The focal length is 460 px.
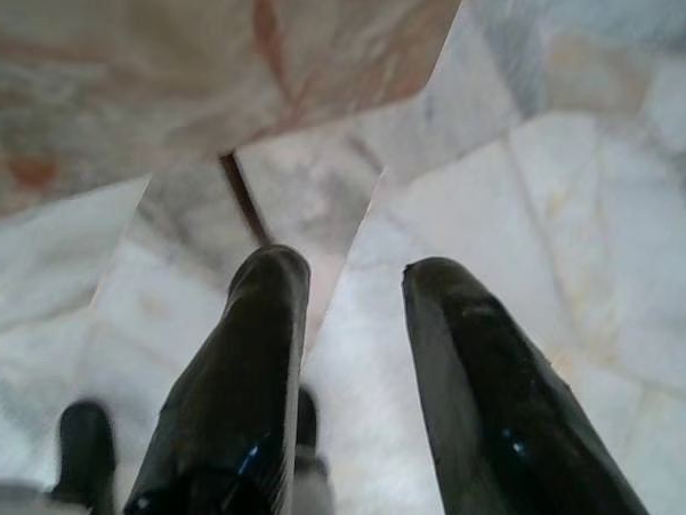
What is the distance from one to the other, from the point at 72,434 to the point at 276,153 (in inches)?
19.06

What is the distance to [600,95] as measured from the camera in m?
0.815

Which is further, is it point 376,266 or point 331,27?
point 376,266

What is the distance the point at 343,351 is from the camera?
2.196 feet

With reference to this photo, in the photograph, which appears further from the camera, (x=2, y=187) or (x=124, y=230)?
(x=124, y=230)

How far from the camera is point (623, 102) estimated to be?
82.1cm

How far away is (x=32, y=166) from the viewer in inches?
13.15

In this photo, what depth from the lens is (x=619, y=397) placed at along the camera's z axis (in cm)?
69.5

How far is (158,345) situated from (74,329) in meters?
0.122

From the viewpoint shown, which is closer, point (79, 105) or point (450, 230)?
point (79, 105)

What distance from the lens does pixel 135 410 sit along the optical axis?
0.640 meters

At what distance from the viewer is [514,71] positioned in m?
0.785

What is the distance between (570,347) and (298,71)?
0.592 m

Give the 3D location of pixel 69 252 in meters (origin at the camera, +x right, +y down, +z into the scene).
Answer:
(-0.408, -0.008, 0.662)

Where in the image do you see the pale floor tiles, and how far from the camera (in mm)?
(563, 209), 736 mm

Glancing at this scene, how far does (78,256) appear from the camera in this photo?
66.3 centimetres

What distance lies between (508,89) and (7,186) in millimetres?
724

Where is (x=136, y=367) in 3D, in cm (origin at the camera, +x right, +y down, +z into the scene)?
(-29.8, 15.6, 64.7)
